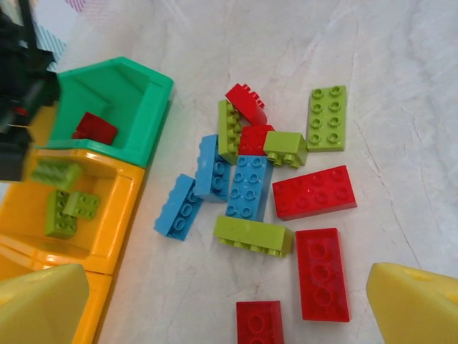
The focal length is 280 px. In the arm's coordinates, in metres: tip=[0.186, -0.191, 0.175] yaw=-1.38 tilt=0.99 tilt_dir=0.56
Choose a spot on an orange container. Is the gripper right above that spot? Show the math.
Orange container: pixel (36, 245)
Where the gripper would land: (318, 291)
Gap right in the picture ≈ -0.281 m
Gap up in the picture ≈ 0.050 m
Picture right, in the arm's axes = (cos(yaw), sin(yaw)) = (cos(-1.38), sin(-1.38)) = (0.190, -0.982)
Picture up, in the arm's axes = (-sin(yaw), cos(yaw)) = (0.982, 0.190)
Move = gap right × picture right + gap up × picture up = -0.281 × (0.190, -0.982) + 0.050 × (0.982, 0.190) = (-0.004, 0.285) m
New position = tip + move = (0.186, -0.191) + (-0.004, 0.285) = (0.182, 0.094) m
Distance to move = √((-0.004)² + 0.285²) = 0.285 m
Lined up (within 0.02 m)? 0.285 ≥ 0.02, so no
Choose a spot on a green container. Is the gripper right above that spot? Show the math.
Green container: pixel (118, 89)
Where the gripper would land: (318, 291)
Gap right in the picture ≈ -0.232 m
Gap up in the picture ≈ 0.268 m
Picture right, in the arm's axes = (cos(yaw), sin(yaw)) = (cos(-1.38), sin(-1.38)) = (0.190, -0.982)
Picture up, in the arm's axes = (-sin(yaw), cos(yaw)) = (0.982, 0.190)
Move = gap right × picture right + gap up × picture up = -0.232 × (0.190, -0.982) + 0.268 × (0.982, 0.190) = (0.219, 0.279) m
New position = tip + move = (0.186, -0.191) + (0.219, 0.279) = (0.405, 0.088) m
Distance to move = √(0.219² + 0.279²) = 0.355 m
Lined up (within 0.02 m)? 0.355 ≥ 0.02, so no
